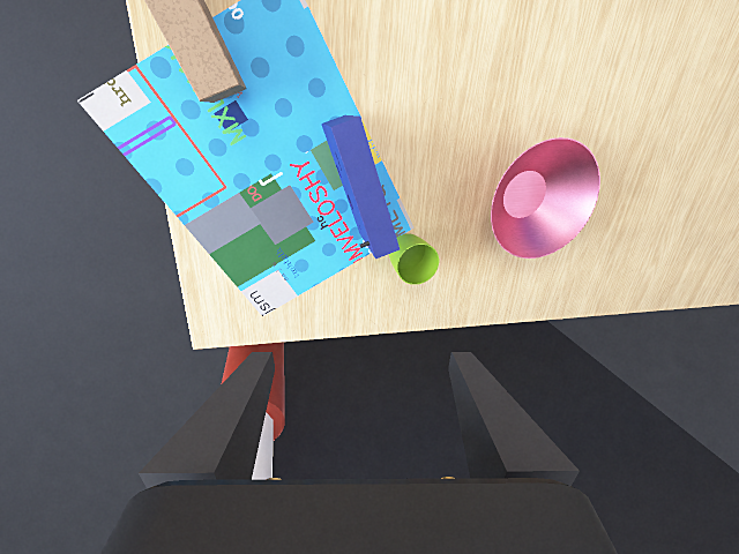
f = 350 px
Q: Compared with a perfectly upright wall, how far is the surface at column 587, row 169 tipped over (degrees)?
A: 39
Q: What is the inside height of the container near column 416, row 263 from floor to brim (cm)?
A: 4
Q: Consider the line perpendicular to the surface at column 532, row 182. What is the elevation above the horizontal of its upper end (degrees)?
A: 90
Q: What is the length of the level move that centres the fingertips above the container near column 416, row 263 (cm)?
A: 13
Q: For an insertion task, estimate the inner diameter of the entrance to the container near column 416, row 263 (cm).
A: 5
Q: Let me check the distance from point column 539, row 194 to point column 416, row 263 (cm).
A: 17
